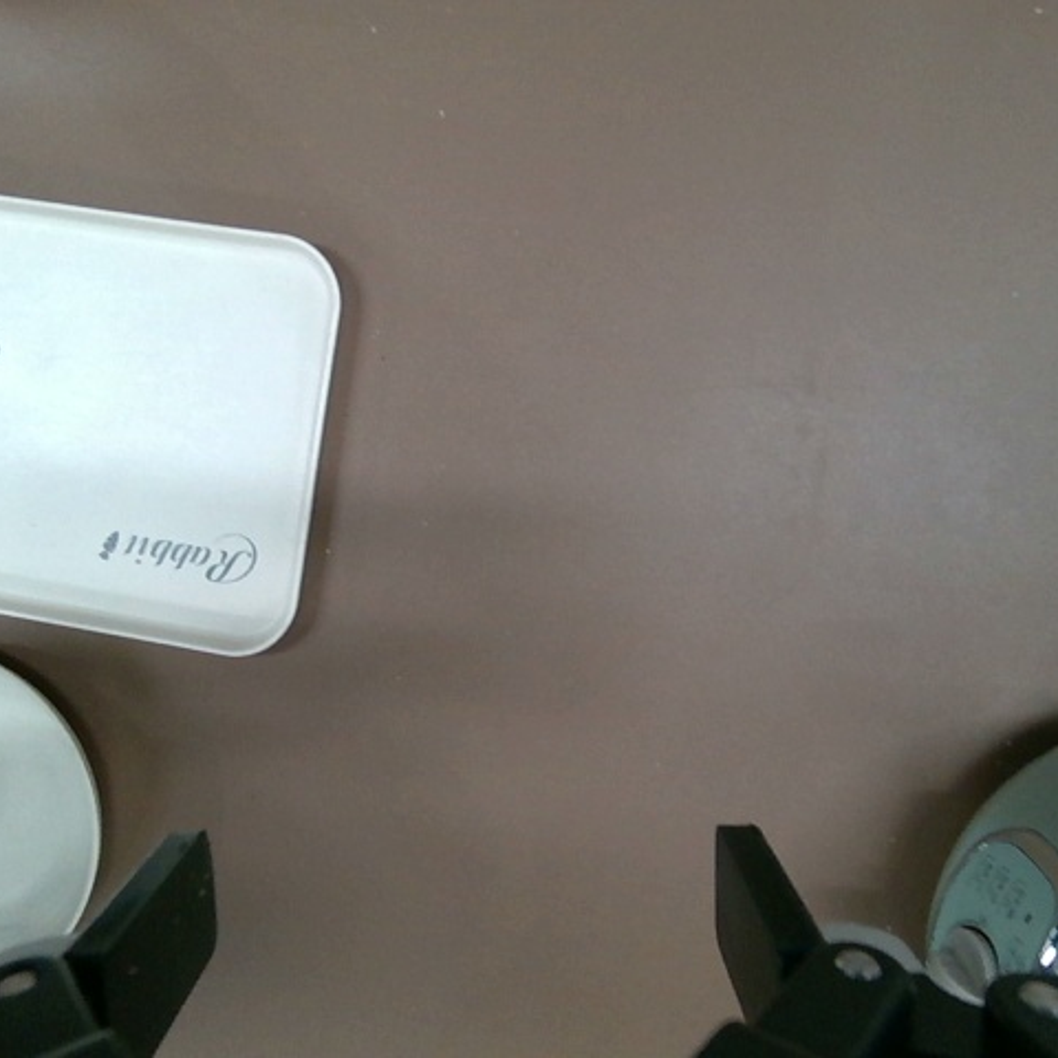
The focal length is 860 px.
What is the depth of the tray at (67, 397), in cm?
46.5
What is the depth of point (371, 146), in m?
0.438
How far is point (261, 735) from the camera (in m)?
0.461
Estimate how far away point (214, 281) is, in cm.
44.7
